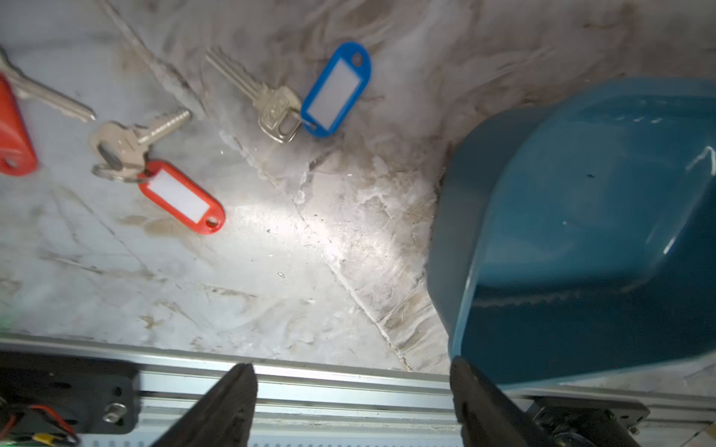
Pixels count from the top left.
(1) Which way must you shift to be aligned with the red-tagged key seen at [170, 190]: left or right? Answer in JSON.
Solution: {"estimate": "left"}
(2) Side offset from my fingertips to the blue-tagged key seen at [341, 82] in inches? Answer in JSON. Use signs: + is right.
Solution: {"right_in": -0.3}
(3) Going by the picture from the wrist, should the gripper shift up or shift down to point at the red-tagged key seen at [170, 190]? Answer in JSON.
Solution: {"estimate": "up"}
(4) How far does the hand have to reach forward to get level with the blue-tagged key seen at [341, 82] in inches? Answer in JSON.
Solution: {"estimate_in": 3.6}
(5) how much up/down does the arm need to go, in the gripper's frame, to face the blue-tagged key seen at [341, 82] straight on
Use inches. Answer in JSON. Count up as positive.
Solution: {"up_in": 3.7}
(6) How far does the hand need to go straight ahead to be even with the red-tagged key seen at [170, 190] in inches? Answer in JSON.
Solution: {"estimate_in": 3.0}
